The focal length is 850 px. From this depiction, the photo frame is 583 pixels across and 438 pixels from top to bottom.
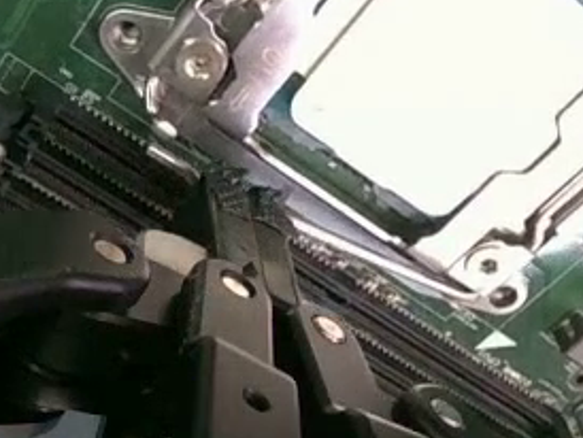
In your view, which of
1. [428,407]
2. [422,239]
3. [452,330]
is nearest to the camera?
[428,407]

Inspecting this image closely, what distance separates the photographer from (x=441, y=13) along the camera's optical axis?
142 mm

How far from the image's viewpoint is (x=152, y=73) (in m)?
0.15

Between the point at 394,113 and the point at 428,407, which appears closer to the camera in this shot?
the point at 428,407

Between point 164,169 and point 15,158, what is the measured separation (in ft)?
0.09

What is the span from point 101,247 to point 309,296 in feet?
0.24

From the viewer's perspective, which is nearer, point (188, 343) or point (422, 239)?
point (188, 343)

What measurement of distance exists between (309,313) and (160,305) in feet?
0.09

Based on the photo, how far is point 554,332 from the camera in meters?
0.19

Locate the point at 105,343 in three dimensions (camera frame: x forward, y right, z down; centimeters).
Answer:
(10.6, -2.4, 1.6)

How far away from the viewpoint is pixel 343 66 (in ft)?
0.48

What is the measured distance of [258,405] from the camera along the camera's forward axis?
94 mm

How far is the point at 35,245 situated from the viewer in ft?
0.33

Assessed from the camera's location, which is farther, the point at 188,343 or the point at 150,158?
the point at 150,158

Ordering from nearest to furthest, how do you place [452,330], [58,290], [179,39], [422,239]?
[58,290], [179,39], [422,239], [452,330]

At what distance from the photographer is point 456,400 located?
0.13 m

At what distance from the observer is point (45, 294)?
96mm

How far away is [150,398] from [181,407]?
15mm

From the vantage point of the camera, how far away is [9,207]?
156 mm

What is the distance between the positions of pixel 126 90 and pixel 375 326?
7.2 cm

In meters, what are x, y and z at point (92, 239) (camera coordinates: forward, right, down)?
(0.114, -0.027, 0.003)

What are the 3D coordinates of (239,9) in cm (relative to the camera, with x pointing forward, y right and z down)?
(14.2, -0.9, -3.5)

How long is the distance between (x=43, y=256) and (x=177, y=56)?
56 millimetres
